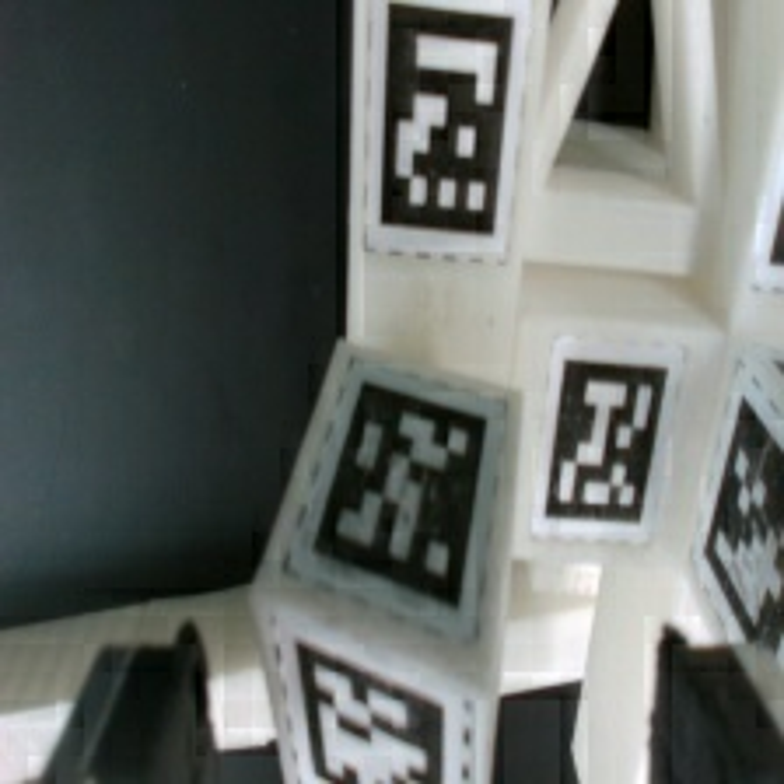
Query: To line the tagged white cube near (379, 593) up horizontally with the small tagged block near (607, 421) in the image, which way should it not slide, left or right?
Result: left
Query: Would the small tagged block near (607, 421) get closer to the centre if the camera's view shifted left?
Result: no
